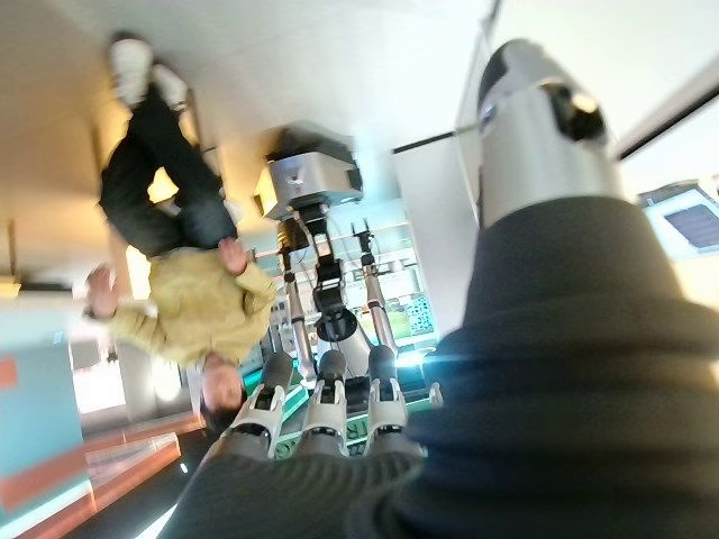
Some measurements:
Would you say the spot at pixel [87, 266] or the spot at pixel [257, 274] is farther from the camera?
the spot at pixel [87, 266]
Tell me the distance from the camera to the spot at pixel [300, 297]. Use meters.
around 1.84 m
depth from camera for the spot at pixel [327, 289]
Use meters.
around 1.76 m
